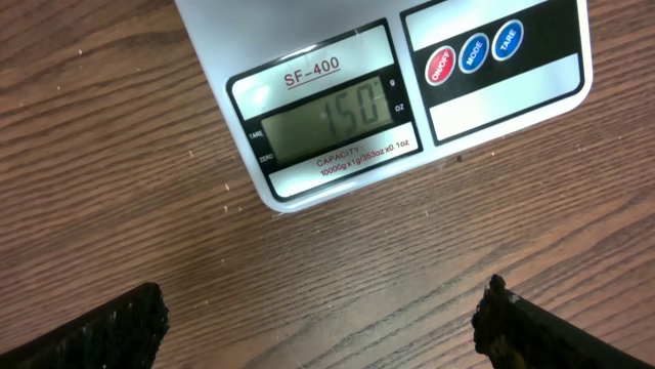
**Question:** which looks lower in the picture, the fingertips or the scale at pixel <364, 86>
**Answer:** The fingertips.

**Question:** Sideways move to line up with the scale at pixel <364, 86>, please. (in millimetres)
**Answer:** 15 mm right.

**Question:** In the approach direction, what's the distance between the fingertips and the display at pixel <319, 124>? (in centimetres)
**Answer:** Approx. 6.5 cm.

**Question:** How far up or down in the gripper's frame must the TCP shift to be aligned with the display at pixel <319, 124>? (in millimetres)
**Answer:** 34 mm up.

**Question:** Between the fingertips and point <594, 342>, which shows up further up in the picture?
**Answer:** The fingertips.

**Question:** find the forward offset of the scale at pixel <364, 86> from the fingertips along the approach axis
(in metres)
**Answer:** Approx. 0.068 m.

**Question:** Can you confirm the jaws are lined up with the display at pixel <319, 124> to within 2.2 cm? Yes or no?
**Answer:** No.

